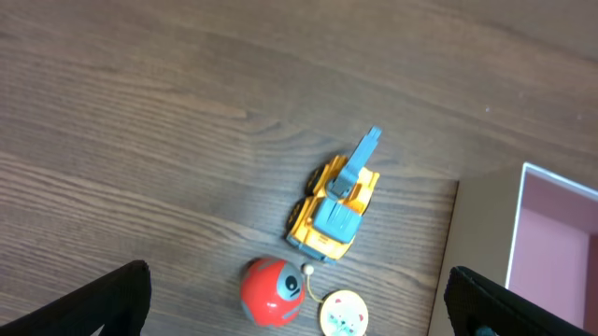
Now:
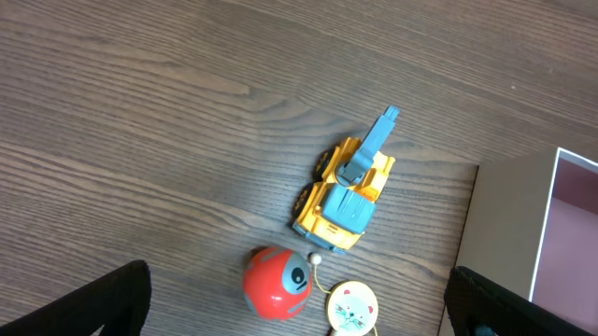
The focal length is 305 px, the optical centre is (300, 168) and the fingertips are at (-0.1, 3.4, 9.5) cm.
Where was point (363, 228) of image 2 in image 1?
[351, 237]
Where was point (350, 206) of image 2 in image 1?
[339, 218]
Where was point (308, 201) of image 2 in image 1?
[301, 214]
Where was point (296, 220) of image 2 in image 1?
[290, 233]
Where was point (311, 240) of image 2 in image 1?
[304, 251]
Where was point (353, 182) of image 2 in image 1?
[341, 196]
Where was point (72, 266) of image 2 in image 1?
[78, 278]
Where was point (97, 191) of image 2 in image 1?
[104, 207]
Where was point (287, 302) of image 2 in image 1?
[281, 309]
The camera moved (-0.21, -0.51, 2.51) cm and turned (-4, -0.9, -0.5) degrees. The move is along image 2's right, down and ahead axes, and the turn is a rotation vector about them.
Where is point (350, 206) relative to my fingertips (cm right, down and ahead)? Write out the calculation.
Match in image 1: (339, 218)
Lens distortion: small
Corrected for the turn = (339, 218) rotated by (4, 0.9, 0.5) degrees = (343, 197)
Parallax in y = 197 - 206 = -9 px, too small to triangulate
Depth ~ 23.7 cm
Right of the camera = (x - centre x) * depth / focal length = (350 - 300) * 23.7 / 305 = 3.9 cm
Down from the camera = (y - centre y) * depth / focal length = (206 - 168) * 23.7 / 305 = 3.0 cm
Offset = (right, down, depth) - fingertips = (3.9, 3.0, 23.7) - (-0.1, 3.4, 9.5) = (4.0, -0.4, 14.2) cm
Between the fingers? no
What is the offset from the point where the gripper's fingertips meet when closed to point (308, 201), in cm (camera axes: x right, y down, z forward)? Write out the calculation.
Match in image 1: (301, 214)
Lens distortion: small
Corrected for the turn = (301, 214) rotated by (4, 0.9, 0.5) degrees = (305, 192)
Parallax in y = 192 - 201 = -9 px, too small to triangulate
Depth ~ 26.6 cm
Right of the camera = (x - centre x) * depth / focal length = (308 - 300) * 26.6 / 305 = 0.7 cm
Down from the camera = (y - centre y) * depth / focal length = (201 - 168) * 26.6 / 305 = 2.9 cm
Offset = (right, down, depth) - fingertips = (0.7, 2.9, 26.6) - (-0.1, 3.4, 9.5) = (0.8, -0.5, 17.1) cm
Between the fingers? no
